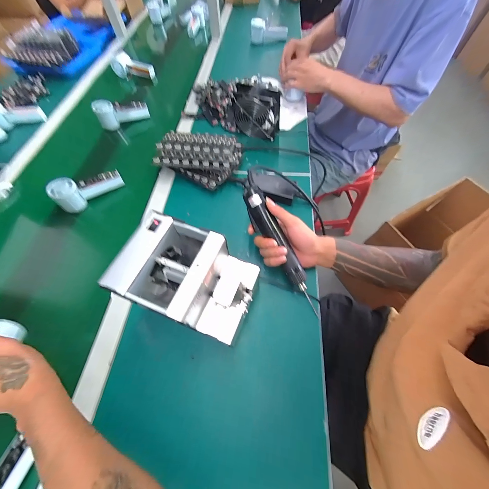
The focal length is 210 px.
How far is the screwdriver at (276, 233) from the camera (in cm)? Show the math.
Edge pixels: (244, 185), (318, 317)
Actual size across the view: about 27.5 cm
Size in pixels = sqrt((318 - 244)^2 + (317 - 185)^2) = 151 px
Depth = focal length * actual size / size in pixels = 210 * 27.5 / 151 = 38.2 cm
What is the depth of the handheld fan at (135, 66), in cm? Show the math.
Edge pixels: (111, 59), (153, 80)
Actual size across the view: about 17.8 cm
Size in pixels = sqrt((153 - 111)^2 + (80 - 59)^2) = 47 px
Depth = focal length * actual size / size in pixels = 210 * 17.8 / 47 = 79.5 cm
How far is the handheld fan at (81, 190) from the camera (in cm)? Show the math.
Edge pixels: (47, 195), (124, 184)
Actual size across the view: about 18.8 cm
Size in pixels = sqrt((124 - 47)^2 + (195 - 184)^2) = 78 px
Depth = focal length * actual size / size in pixels = 210 * 18.8 / 78 = 50.6 cm
